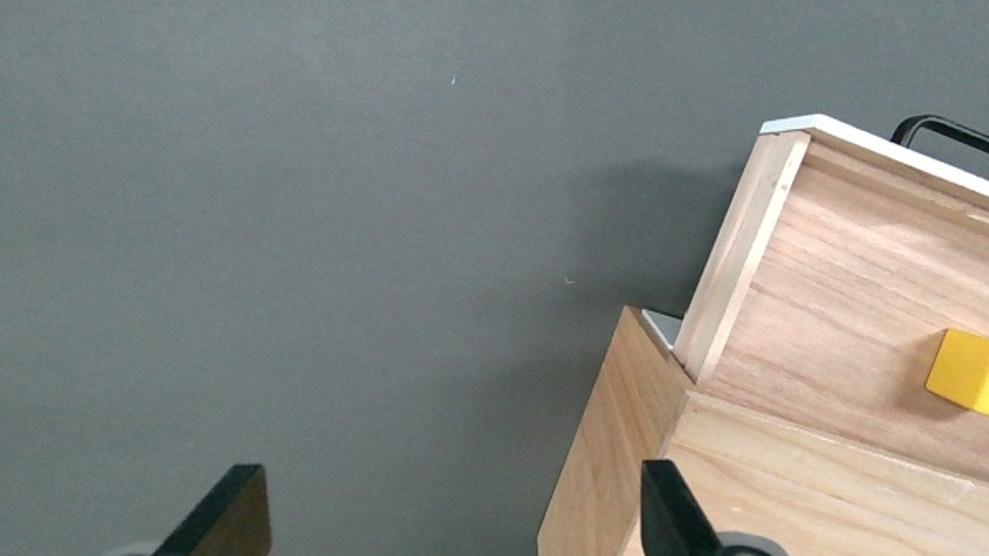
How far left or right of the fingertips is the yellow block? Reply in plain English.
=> It comes to 0.340 m right.
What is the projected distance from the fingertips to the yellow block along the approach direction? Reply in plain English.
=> Approximately 0.273 m.
